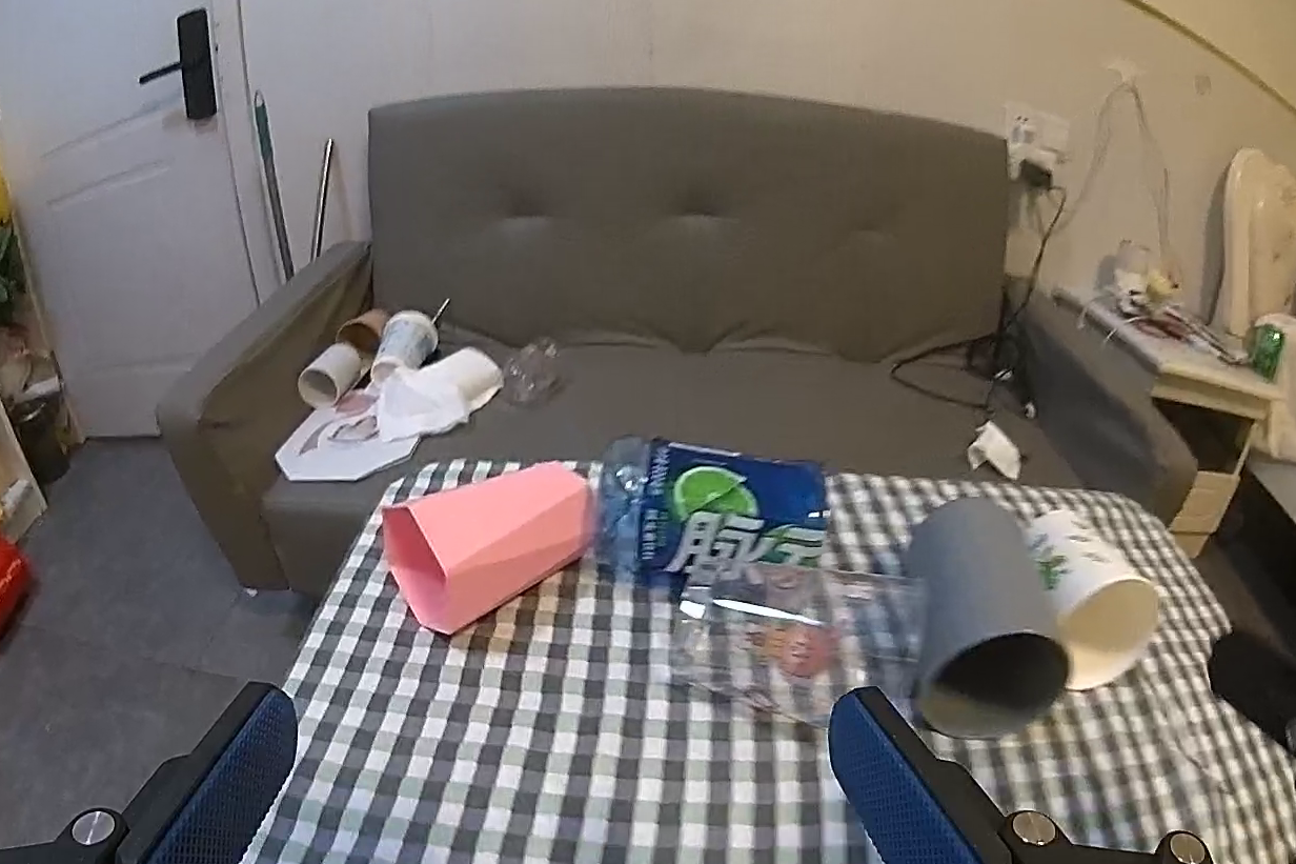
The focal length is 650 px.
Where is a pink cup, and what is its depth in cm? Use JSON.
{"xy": [487, 557], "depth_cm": 27.6}
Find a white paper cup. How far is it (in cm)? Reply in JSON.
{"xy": [1097, 613], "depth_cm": 24.2}
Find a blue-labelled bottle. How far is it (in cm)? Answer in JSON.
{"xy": [713, 517], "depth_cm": 28.2}
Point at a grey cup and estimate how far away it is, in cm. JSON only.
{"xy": [987, 618], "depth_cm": 20.9}
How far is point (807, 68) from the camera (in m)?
0.867
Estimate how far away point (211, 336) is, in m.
1.316
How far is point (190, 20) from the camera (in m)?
0.861
